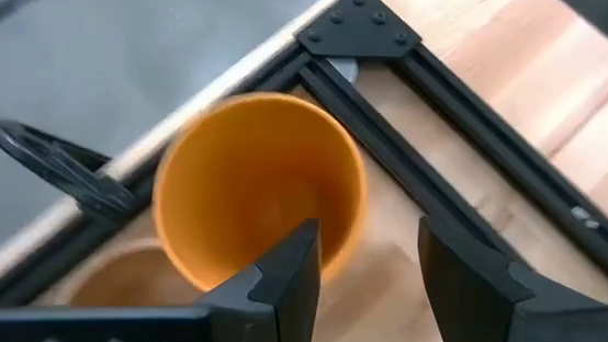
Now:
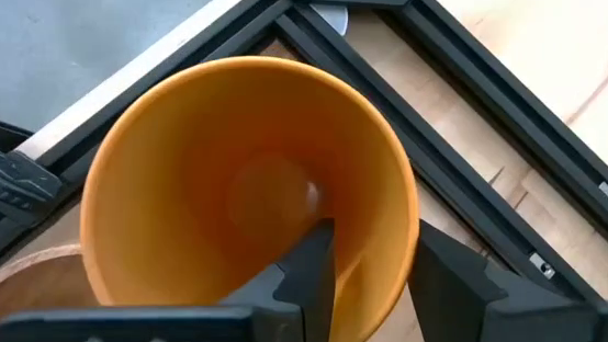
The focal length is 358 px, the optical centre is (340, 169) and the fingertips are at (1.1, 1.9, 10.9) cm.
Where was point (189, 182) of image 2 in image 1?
[227, 198]
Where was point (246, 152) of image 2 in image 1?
[269, 177]
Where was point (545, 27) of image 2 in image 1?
[531, 70]
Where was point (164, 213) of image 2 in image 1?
[209, 220]
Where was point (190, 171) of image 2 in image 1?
[228, 190]
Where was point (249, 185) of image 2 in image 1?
[272, 202]
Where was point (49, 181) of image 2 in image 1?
[127, 196]
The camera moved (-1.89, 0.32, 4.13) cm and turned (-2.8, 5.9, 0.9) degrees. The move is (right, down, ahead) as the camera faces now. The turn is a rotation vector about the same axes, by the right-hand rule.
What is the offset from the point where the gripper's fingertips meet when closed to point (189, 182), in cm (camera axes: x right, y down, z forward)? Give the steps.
Same point in image 1: (227, 198)
Lens distortion: small
Without the rotation = (227, 198) rotated by (2.8, -5.9, -0.9) degrees = (186, 183)
Parallax in x = 186 - 189 = -3 px, too small to triangulate
Depth by eye ~ 12.0 cm
Right of the camera = (x - centre x) * depth / focal length = (189 - 340) * 12.0 / 358 = -5.1 cm
Down from the camera = (y - centre y) * depth / focal length = (182 - 169) * 12.0 / 358 = 0.4 cm
From the fingertips = (right, down, depth) - fingertips = (-5.1, 0.4, 12.0) - (1.1, 1.9, 10.9) = (-6.2, -1.5, 1.1) cm
Between the fingers? no
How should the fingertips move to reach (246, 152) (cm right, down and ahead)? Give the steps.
Same point in image 1: (269, 177)
Lens distortion: small
Without the rotation = (269, 177) rotated by (2.8, -5.9, -0.9) degrees = (230, 161)
Parallax in x = 230 - 246 = -16 px
Pixels from centre = 230 - 340 = -110 px
Depth = (focal length * move right - pixels from centre * move ahead) / parallax = (358 * (-1.89) - (-110) * 4.13) / (-16) = (-676.62 - (-454.3)) / (-16) = -222.32 / (-16) = 13.9 cm
Right of the camera = (x - centre x) * depth / focal length = (246 - 340) * 13.9 / 358 = -3.6 cm
Down from the camera = (y - centre y) * depth / focal length = (152 - 169) * 13.9 / 358 = -0.7 cm
From the fingertips = (right, down, depth) - fingertips = (-3.6, -0.7, 13.9) - (1.1, 1.9, 10.9) = (-4.7, -2.6, 3.0) cm
Between the fingers? no
